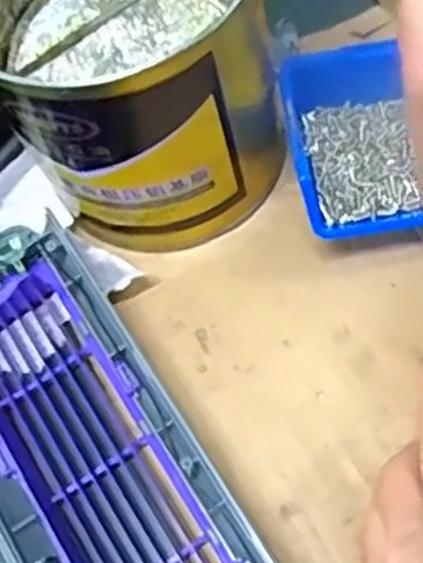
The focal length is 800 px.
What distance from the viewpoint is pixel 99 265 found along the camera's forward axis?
379 millimetres

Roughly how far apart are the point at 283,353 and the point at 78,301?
0.311 feet

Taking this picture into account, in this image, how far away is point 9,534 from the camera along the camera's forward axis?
32.6 cm

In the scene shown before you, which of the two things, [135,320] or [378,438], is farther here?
[135,320]

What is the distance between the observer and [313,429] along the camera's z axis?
345mm

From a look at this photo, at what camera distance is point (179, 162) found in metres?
0.335

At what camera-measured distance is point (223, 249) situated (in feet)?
1.262

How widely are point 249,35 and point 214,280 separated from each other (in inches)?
4.46

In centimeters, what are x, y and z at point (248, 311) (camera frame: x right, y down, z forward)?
(1.8, 1.4, 36.9)

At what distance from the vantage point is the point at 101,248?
385mm

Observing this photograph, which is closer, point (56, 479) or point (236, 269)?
point (56, 479)

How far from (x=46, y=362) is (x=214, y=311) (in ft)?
0.255

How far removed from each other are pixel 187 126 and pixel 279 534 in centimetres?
17.4

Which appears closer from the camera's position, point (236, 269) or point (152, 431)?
point (152, 431)

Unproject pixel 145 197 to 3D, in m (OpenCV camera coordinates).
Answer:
(-0.027, -0.035, 0.343)

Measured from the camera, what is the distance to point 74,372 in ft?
1.186

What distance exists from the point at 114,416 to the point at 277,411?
0.233 ft

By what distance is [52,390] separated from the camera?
1.184 feet

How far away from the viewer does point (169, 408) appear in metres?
0.331

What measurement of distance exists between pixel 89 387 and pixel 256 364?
74 millimetres

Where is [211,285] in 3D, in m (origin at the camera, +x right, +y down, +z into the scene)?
(0.001, 0.002, 0.378)
